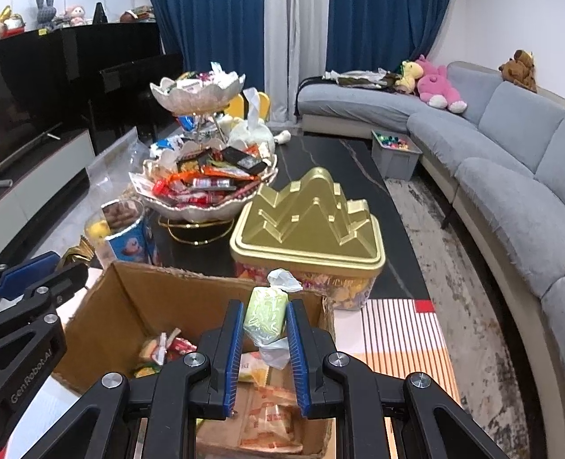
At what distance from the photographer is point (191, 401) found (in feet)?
0.202

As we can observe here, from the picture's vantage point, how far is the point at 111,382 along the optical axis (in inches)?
2.32

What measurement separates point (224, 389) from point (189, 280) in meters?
0.192

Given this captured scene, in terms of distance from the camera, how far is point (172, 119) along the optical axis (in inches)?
80.54

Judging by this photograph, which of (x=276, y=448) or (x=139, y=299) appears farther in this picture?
(x=139, y=299)

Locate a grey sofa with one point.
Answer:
[528,176]

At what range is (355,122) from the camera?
5.396 feet

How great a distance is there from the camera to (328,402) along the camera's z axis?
0.214ft

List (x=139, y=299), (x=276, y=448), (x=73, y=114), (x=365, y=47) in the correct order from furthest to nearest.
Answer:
1. (x=365, y=47)
2. (x=73, y=114)
3. (x=139, y=299)
4. (x=276, y=448)

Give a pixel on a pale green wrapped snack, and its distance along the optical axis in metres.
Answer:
(266, 313), 0.116 metres

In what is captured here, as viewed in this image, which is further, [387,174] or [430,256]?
[387,174]

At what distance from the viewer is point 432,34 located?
1771mm

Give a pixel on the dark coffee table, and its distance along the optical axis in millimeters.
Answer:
(328, 154), 836 millimeters

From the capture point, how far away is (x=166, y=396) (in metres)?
0.058

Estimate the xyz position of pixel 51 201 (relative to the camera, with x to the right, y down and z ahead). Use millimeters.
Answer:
(-1186, -152, 1046)

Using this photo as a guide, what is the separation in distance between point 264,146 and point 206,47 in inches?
83.94

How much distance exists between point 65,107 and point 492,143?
2.611m

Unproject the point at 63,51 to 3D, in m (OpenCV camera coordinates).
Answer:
(-1.252, -1.063, 0.957)

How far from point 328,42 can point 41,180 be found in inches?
92.96

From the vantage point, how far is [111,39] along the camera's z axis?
4.417 feet
